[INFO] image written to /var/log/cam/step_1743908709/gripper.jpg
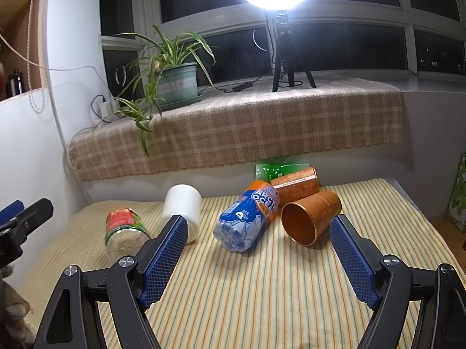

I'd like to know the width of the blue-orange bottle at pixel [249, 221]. around 61 millimeters
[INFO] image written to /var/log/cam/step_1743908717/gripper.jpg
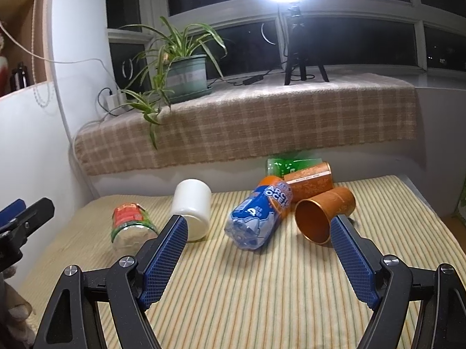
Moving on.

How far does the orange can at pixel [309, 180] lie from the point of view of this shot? around 368 millimeters
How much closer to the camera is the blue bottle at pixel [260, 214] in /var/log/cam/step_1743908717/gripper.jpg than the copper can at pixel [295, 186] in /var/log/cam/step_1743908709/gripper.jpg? 79 millimeters
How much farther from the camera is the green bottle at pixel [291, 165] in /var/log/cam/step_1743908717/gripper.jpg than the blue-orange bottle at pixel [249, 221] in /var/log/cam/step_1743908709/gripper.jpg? 130 millimeters
